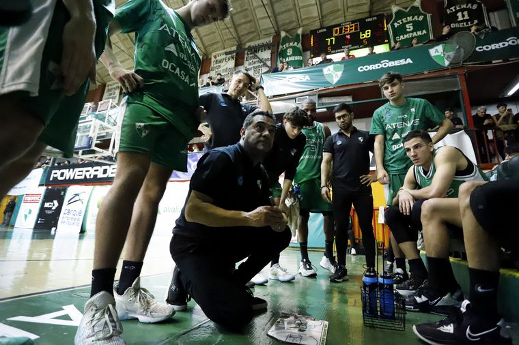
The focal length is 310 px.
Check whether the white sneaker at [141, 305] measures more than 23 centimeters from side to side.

No

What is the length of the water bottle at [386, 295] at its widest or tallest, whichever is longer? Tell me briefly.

Best guess, 22 centimeters.

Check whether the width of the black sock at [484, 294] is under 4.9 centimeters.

No

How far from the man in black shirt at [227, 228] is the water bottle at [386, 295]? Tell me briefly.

About 86 centimeters.

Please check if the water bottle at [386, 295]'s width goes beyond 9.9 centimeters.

No

